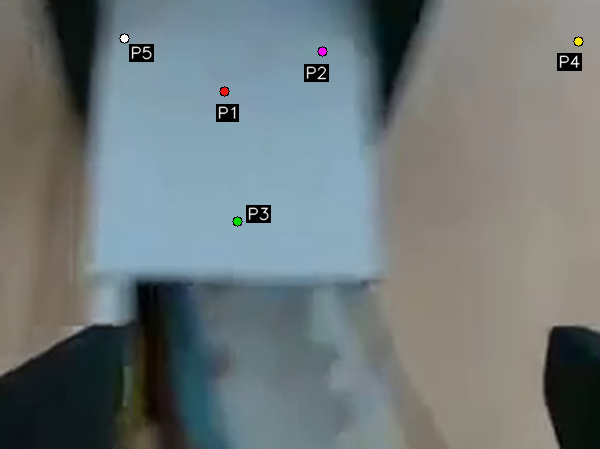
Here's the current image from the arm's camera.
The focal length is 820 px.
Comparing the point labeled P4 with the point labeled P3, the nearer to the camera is the point labeled P3.
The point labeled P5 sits fifteen centimetres from the camera.
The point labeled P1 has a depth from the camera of fifteen centimetres.
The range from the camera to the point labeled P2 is fifteen centimetres.
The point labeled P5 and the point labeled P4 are thirteen centimetres apart.
